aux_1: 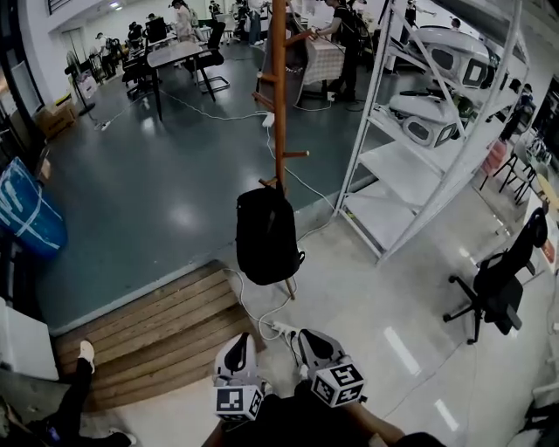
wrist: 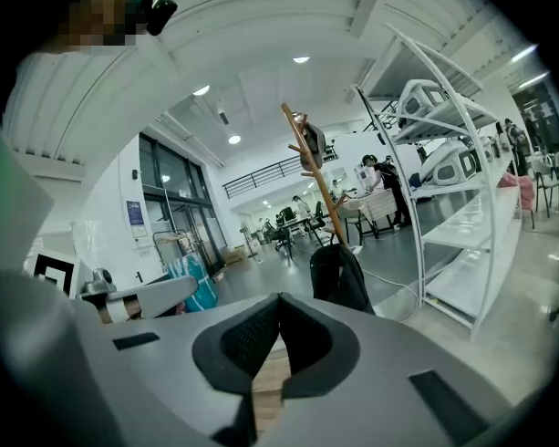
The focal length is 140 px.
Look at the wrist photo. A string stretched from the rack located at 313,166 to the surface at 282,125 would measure 21 ft.
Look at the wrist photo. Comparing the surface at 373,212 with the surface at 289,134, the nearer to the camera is the surface at 373,212.
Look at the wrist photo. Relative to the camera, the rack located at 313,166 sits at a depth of 2 ft.
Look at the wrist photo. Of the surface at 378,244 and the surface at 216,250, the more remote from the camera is the surface at 216,250.
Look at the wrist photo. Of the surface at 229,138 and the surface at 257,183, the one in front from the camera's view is the surface at 229,138.
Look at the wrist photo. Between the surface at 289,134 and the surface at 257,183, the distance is 10 ft.
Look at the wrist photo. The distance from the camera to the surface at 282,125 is 18 ft.
